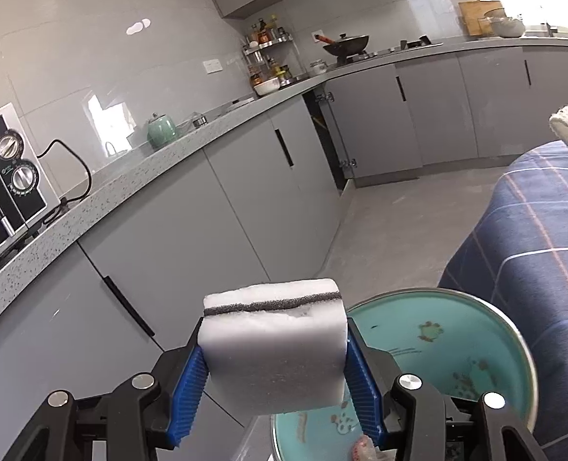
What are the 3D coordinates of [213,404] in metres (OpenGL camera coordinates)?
(-0.169, -0.419, -0.623)

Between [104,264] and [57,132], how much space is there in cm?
78.7

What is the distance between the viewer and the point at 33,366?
29.9 cm

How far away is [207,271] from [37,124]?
87.4 cm

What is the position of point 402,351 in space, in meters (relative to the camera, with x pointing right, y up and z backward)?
(0.138, -0.137, -0.307)

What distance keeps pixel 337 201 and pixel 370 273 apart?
0.461 m

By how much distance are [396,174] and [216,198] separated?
1.432m

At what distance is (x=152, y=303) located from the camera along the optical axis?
20.91 inches

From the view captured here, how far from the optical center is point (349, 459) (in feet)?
0.961

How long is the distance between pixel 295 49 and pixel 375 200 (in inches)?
53.46

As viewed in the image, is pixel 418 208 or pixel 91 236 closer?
pixel 91 236

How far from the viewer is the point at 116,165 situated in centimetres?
107.5

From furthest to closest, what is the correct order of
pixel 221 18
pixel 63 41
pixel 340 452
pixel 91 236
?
pixel 221 18, pixel 63 41, pixel 91 236, pixel 340 452

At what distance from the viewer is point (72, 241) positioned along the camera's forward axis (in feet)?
1.263

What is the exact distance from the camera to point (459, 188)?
149.2 centimetres

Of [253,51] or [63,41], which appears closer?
[63,41]

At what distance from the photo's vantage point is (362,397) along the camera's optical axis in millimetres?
81

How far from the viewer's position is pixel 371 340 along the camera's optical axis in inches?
11.94

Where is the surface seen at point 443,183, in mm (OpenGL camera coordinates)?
(952, 291, -1605)

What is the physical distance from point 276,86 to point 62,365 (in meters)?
1.688

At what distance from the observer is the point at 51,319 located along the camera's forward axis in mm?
347

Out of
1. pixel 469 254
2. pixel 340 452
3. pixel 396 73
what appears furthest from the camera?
pixel 396 73

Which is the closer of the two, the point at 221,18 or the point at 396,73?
the point at 396,73
